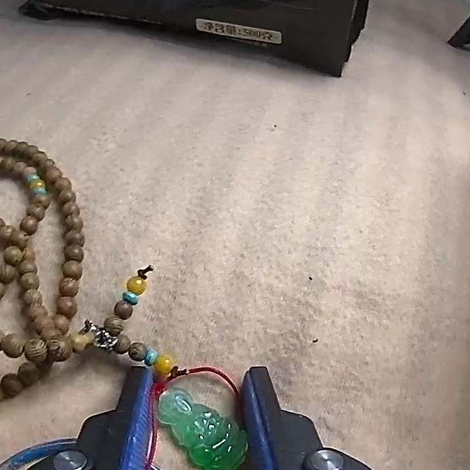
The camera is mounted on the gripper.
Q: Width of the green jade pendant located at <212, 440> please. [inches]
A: 0.5 in
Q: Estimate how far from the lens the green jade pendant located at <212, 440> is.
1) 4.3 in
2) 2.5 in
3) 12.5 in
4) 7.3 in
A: 1
